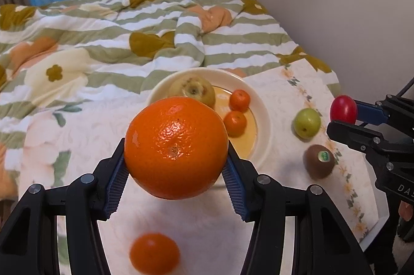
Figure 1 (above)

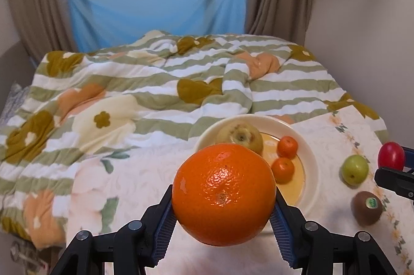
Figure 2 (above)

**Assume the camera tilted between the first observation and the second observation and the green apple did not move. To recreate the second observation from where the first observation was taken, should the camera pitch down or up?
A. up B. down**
A

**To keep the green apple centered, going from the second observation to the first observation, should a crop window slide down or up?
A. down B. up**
B

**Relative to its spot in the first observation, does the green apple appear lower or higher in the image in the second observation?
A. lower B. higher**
A

